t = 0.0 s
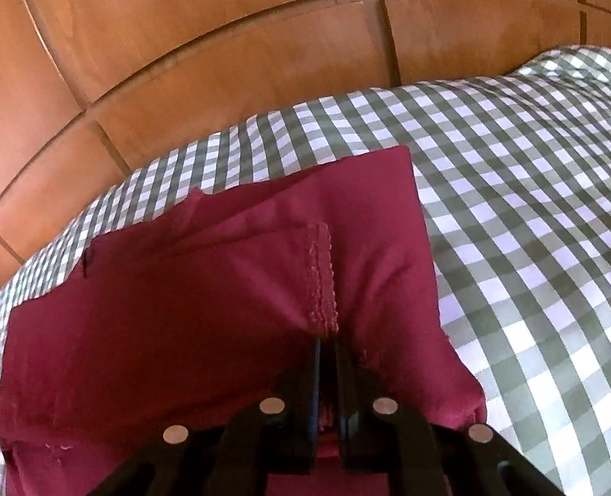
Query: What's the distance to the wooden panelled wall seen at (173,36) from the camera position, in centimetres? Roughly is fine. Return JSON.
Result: {"estimate_cm": 28}
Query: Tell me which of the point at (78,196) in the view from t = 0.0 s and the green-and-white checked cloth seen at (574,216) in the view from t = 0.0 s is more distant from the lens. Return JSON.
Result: {"estimate": "point at (78,196) in the view from t = 0.0 s"}
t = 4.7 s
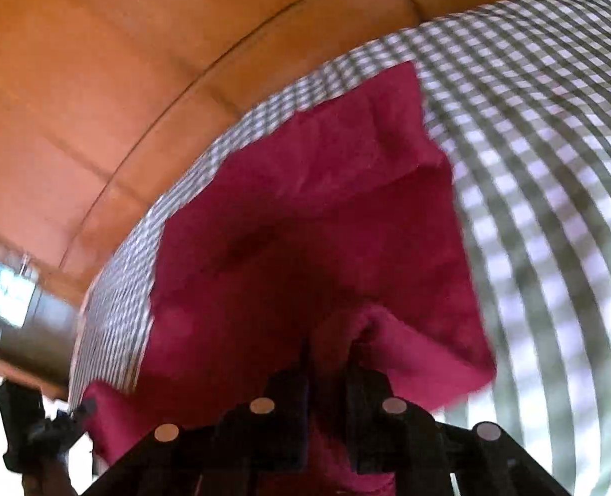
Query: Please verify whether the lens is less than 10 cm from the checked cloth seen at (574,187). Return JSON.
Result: {"estimate": false}
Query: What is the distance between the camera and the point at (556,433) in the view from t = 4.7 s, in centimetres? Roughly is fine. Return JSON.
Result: {"estimate_cm": 9}
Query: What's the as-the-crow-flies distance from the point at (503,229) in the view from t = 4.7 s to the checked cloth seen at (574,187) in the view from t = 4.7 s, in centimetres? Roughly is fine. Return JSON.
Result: {"estimate_cm": 6}
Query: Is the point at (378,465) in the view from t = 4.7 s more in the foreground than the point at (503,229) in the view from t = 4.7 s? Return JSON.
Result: {"estimate": true}
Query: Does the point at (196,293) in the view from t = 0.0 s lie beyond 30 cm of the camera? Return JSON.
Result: {"estimate": false}
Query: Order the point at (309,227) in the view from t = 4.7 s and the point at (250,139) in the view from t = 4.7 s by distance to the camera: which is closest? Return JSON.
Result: {"estimate": "point at (309,227) in the view from t = 4.7 s"}
